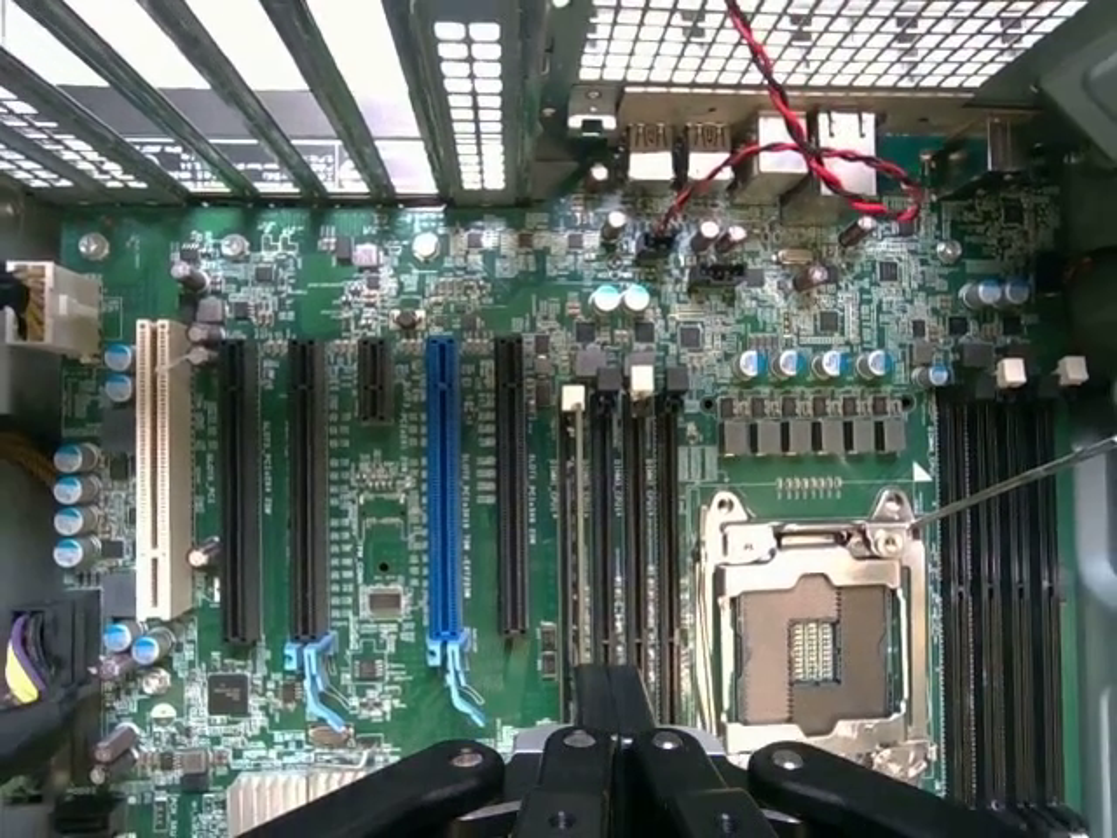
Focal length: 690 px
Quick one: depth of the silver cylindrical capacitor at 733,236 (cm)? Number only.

20.9

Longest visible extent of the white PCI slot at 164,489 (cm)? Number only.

8.5

